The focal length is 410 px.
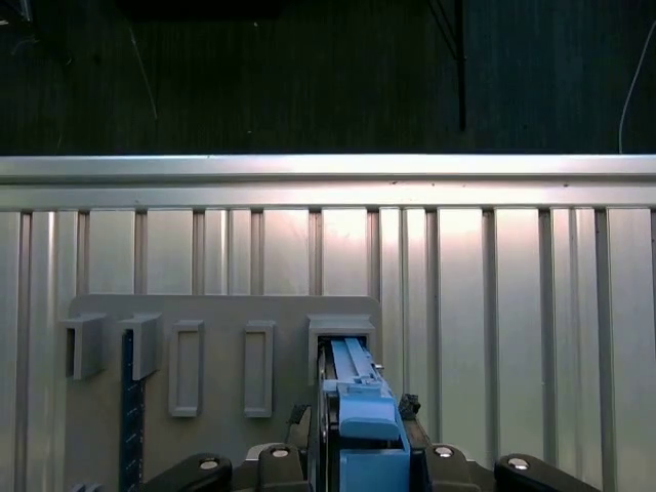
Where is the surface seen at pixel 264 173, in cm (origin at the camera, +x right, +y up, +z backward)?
(-4.3, 5.3, -27.8)

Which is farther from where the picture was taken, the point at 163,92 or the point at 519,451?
the point at 163,92

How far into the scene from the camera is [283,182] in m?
0.28

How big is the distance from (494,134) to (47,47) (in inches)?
47.86

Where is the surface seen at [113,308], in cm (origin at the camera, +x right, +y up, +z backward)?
(-14.1, -3.8, -26.5)

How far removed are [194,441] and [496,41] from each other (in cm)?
126.0

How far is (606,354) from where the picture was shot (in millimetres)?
277

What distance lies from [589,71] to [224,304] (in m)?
1.31

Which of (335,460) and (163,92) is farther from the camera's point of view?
(163,92)

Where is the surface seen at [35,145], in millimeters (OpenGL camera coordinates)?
(-807, 291, -1104)

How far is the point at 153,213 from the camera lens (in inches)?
10.85

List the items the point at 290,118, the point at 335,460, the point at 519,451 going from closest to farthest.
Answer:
the point at 335,460
the point at 519,451
the point at 290,118

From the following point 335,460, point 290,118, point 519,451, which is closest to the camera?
point 335,460

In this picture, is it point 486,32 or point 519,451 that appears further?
point 486,32

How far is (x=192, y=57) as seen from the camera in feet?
3.64

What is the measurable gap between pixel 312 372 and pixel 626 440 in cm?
22.6

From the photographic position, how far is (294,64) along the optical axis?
1.11m

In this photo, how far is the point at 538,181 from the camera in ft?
0.92

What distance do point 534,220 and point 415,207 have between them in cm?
8.3

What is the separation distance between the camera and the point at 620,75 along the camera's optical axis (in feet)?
3.74

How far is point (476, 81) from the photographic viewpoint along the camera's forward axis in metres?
1.12

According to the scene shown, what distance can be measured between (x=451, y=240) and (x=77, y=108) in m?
1.20

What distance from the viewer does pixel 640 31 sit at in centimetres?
114.7
